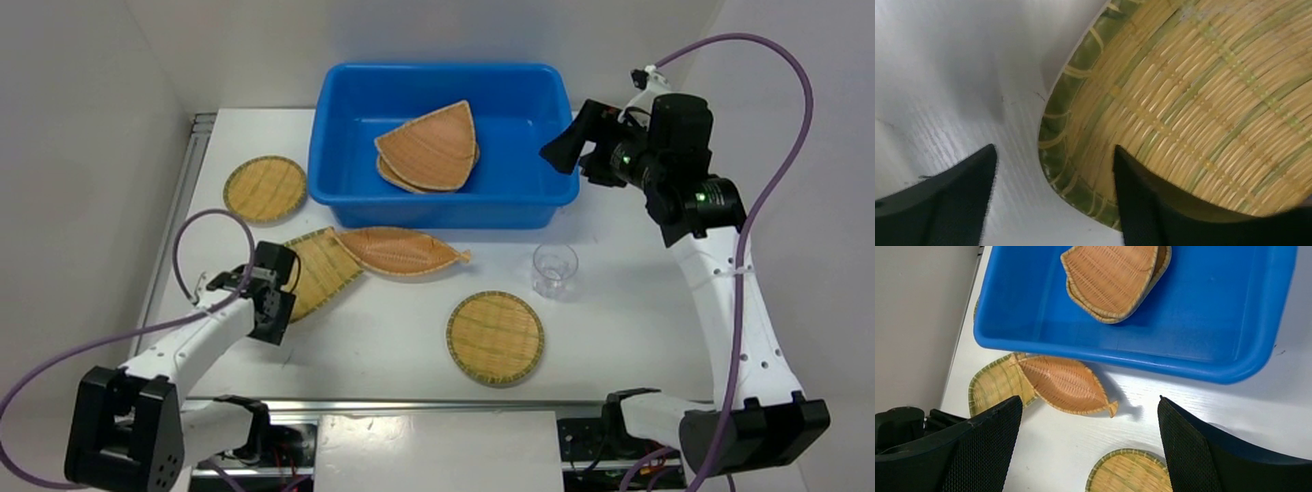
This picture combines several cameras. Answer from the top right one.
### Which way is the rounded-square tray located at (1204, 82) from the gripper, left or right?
Right.

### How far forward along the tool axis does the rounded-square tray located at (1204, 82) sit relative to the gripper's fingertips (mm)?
~31 mm.

